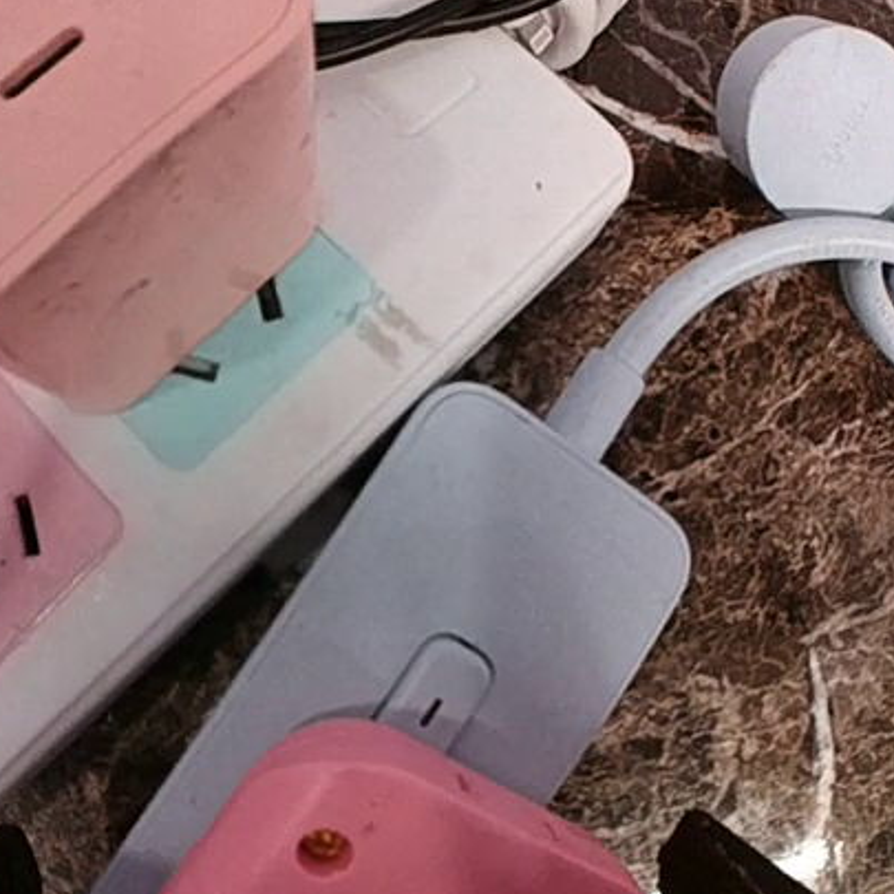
- A person stands across from the camera looking straight at it. To that person, is the white power strip at (411, 193) on the right or left side of the pink adapter?
- Left
- If objects were handed over in order from the top of the image to the bottom, which of the pink plug or the white power strip at (411, 193) would be handed over last?
- The pink plug
- When rendering a z-buffer whose values increase with distance from the camera, which has the smaller value, the pink plug or the pink adapter?
- The pink adapter
- If the blue-grey power strip at (499, 557) and the pink adapter were swept rightward together in the camera's view, which of the pink adapter or the blue-grey power strip at (499, 557) would be at the back, liable to be bumped from behind?
- The pink adapter
- Pulled directly away from the camera, would the pink plug lead the way ahead of the pink adapter?
- Yes
